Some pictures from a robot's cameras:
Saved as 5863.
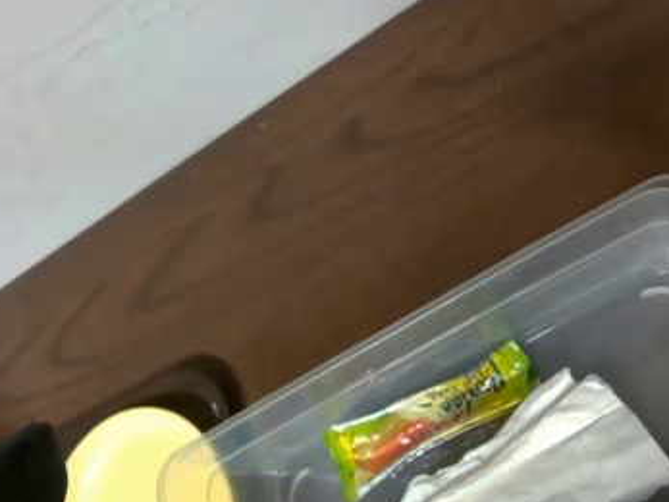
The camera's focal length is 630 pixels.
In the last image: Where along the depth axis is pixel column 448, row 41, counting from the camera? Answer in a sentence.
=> Along the camera's viewing axis, pixel column 448, row 41 is 0.469 m out.
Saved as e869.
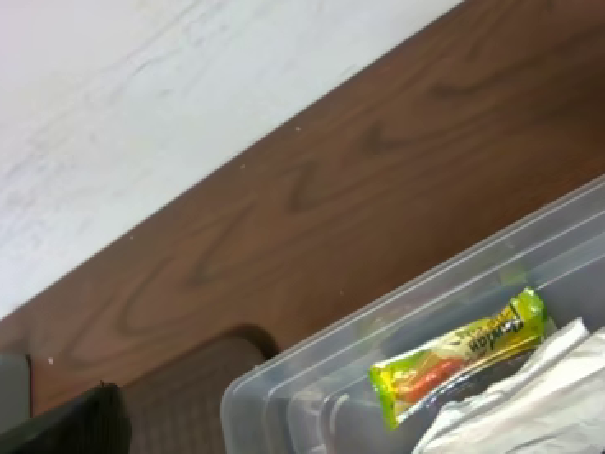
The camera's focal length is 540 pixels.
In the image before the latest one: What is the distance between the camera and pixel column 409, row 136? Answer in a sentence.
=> The camera sees pixel column 409, row 136 at a depth of 0.460 m.
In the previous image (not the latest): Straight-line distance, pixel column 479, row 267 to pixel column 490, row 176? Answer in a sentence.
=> The real-world distance between pixel column 479, row 267 and pixel column 490, row 176 is approximately 0.063 m.
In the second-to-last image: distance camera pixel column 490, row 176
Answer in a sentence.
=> In camera coordinates, pixel column 490, row 176 has a depth of 0.417 m.
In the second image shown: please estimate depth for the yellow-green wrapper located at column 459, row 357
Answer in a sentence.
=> From where the picture was taken, the yellow-green wrapper located at column 459, row 357 is about 0.344 m away.
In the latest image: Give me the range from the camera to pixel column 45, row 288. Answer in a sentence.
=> The camera is separated from pixel column 45, row 288 by 0.710 m.
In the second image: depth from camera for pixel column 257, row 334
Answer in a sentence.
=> The depth at pixel column 257, row 334 is 0.491 m.
